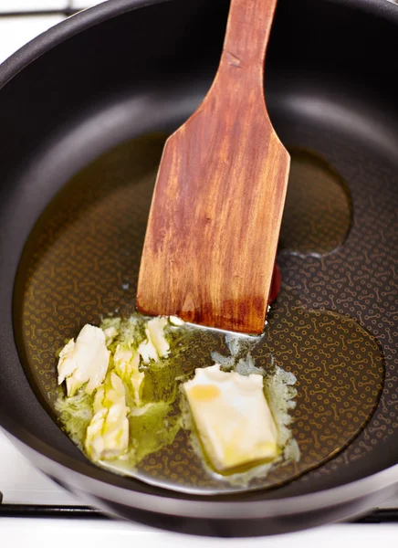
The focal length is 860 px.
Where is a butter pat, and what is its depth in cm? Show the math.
Pixel: (232, 417)
Edges: (204, 368), (256, 461)
Size in the image = √((256 - 204)² + (461 - 368)²) = 107 px
Real size ≈ 5.0 cm
Depth = focal length × real size / size in the image = 860 × 5.0 / 107 = 40.2 cm
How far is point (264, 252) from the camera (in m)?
0.43
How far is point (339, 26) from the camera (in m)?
0.50
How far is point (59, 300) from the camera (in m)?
0.46
